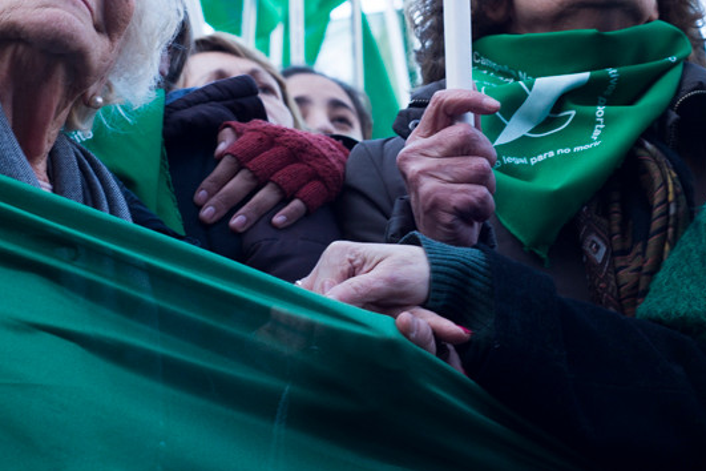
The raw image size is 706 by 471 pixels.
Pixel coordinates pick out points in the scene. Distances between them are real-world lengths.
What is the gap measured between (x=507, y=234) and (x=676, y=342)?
2.68 feet

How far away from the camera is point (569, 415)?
6.99ft

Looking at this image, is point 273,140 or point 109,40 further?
point 273,140

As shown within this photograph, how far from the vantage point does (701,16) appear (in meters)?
3.87

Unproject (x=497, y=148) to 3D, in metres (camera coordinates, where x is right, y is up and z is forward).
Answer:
(0.29, 0.18, 3.22)

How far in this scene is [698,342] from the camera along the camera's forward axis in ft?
7.47

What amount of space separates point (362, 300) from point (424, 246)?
14 centimetres

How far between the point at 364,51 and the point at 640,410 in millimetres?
10166

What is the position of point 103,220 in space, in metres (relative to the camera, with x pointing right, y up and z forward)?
(-0.31, 0.02, 1.99)

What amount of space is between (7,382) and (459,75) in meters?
0.95

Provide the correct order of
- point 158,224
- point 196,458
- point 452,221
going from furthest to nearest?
point 158,224 → point 452,221 → point 196,458

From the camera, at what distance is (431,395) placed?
206cm

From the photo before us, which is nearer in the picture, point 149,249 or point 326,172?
point 149,249

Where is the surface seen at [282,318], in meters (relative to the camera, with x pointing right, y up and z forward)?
(-0.09, -0.10, 2.00)

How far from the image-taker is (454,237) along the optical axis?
2.54 metres

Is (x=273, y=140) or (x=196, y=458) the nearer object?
(x=196, y=458)

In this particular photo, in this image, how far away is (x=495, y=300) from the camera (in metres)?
2.16

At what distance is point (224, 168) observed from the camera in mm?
3441

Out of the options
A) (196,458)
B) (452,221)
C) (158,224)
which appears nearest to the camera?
(196,458)

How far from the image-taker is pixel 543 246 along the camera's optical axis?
295 centimetres

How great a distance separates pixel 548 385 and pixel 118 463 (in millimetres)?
593

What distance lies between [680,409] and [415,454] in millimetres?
381

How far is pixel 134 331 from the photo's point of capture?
1955 millimetres
